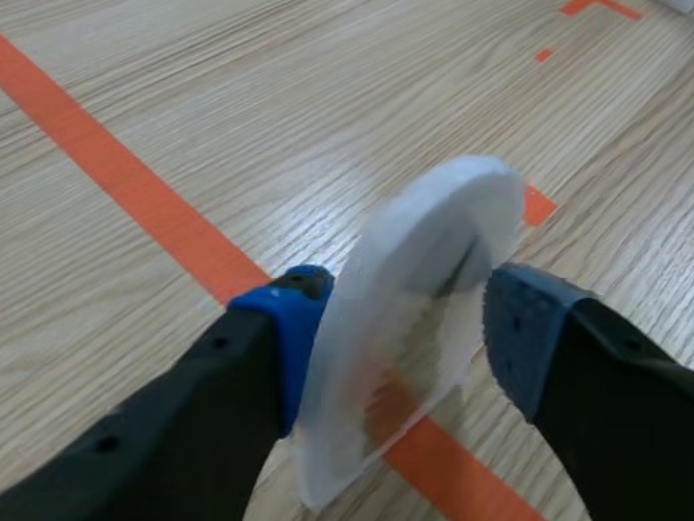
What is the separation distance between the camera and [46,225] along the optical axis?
198 millimetres

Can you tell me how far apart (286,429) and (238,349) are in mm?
35

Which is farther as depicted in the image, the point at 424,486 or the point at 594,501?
the point at 424,486

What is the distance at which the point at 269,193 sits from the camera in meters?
0.21

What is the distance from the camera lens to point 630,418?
0.09m

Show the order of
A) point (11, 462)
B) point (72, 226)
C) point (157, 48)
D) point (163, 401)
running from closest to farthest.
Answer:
point (163, 401)
point (11, 462)
point (72, 226)
point (157, 48)

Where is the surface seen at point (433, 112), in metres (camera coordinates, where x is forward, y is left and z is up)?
(0.253, -0.042, 0.071)

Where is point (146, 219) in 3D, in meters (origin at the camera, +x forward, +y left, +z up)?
(0.203, 0.076, 0.015)

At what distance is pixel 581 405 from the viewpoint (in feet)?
0.34

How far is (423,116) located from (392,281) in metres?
0.16

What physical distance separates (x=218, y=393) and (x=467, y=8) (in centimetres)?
30.0

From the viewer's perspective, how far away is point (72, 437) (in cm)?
15.3

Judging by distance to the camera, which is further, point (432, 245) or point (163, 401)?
point (432, 245)

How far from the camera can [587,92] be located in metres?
0.27

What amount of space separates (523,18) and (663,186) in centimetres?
14.3

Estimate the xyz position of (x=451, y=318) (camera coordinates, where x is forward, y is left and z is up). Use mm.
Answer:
(145, -29, -16)

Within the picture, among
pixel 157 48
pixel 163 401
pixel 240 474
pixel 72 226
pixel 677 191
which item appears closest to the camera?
pixel 163 401

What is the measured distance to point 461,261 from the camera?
0.430 ft

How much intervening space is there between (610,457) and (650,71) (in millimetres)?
272

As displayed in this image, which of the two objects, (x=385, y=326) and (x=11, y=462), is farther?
(x=11, y=462)

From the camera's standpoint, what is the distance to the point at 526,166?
235mm

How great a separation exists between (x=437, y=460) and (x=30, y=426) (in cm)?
12.0

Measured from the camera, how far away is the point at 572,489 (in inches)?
5.98
